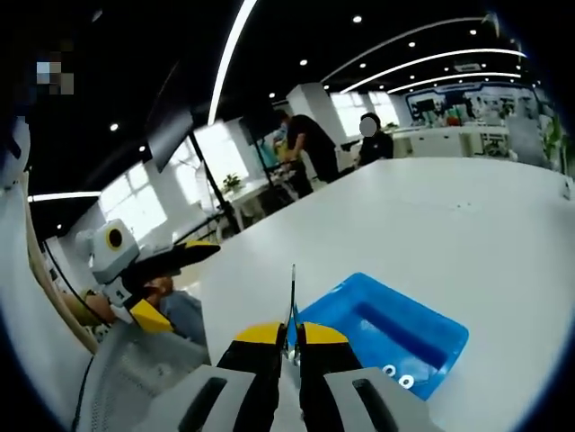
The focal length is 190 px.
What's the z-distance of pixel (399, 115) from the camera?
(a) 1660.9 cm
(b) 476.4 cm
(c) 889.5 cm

(b)

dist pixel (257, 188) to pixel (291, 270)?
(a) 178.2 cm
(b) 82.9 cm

(a)

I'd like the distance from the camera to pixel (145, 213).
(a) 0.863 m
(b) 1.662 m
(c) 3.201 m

(c)

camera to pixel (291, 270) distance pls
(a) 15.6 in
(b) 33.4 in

(a)

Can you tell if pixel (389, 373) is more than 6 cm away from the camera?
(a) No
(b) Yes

(b)

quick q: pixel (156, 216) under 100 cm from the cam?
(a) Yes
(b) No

(b)

